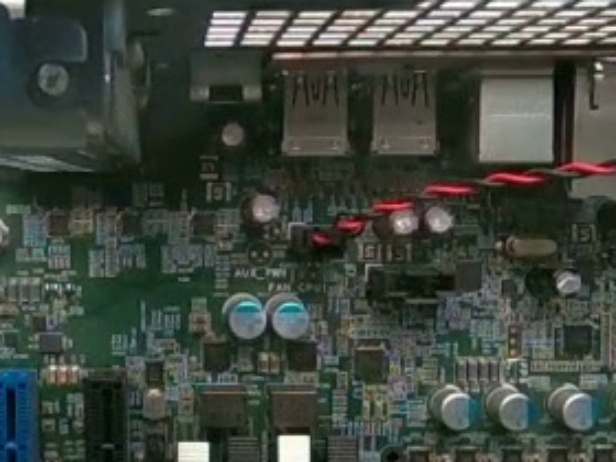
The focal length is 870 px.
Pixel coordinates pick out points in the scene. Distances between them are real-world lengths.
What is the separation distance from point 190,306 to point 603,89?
93mm

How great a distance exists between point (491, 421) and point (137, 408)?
7.9 cm

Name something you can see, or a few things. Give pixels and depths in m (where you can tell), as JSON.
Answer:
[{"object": "motherboard", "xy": [119, 293], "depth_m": 0.187}, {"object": "red-black wire", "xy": [601, 163]}]

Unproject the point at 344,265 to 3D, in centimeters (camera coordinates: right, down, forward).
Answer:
(0.7, 0.8, 19.5)

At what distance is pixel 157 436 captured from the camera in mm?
189

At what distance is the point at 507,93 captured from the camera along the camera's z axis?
0.170m

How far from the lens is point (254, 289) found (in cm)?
19.2

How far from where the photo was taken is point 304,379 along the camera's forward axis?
0.638 ft

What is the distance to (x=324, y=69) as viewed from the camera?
167 mm

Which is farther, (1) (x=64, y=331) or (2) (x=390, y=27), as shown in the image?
(1) (x=64, y=331)

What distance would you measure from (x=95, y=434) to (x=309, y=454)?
0.047 meters

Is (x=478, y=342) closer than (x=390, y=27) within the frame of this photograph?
No

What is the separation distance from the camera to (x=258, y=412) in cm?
19.3

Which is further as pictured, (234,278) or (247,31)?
(234,278)

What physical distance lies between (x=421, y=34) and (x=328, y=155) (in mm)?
38

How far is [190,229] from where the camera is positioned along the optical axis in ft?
0.621

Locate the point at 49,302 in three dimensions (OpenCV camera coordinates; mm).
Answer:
(-57, 16, 185)

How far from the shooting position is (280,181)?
0.191 m
